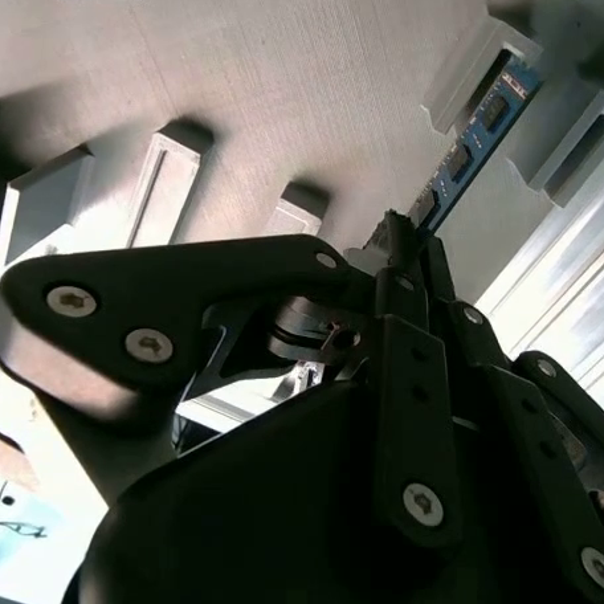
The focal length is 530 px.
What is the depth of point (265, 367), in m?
0.112
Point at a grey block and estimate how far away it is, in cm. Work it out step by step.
Location: (178, 150)
Edge pixels: (139, 177), (188, 197)
Apparent span = sqrt((188 - 139)^2 + (197 - 177)^2) = 53 px
Real span ≈ 1.8 cm
Distance from the camera = focal length * real span / apparent span = 530 * 1.8 / 53 = 18.0 cm
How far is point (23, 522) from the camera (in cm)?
160.4
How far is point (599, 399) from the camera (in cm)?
24.9
